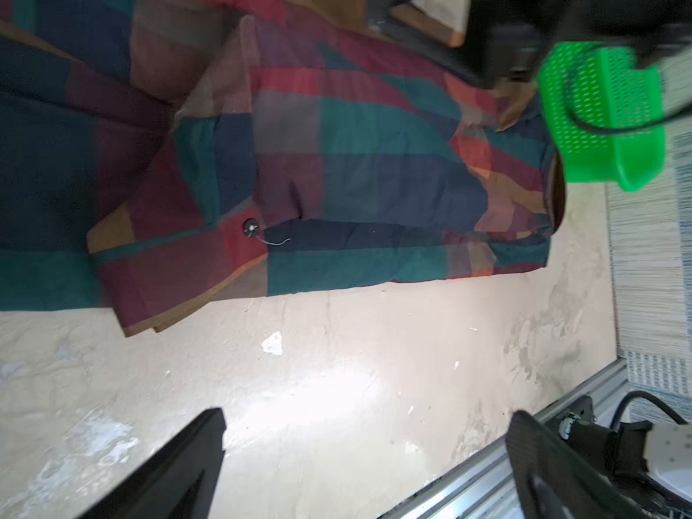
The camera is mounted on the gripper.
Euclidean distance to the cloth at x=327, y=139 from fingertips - 17.9 centimetres
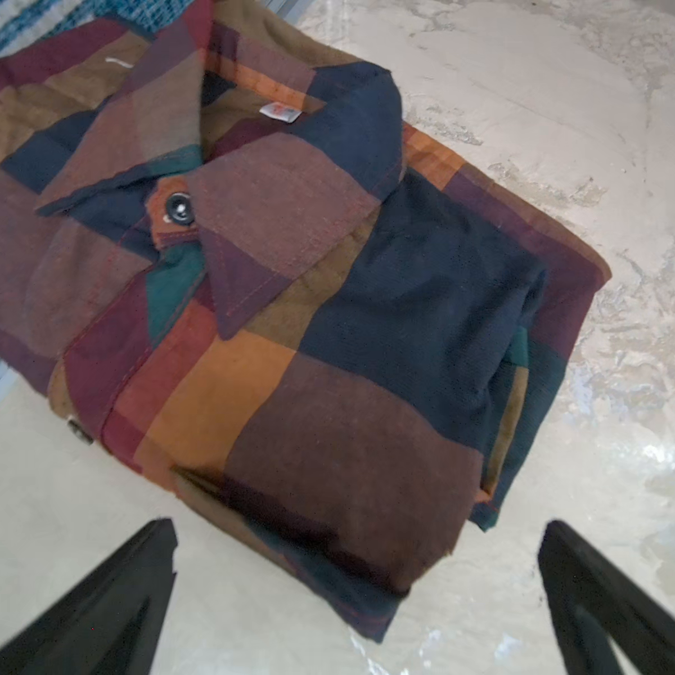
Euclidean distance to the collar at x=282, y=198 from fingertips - 12.0 centimetres
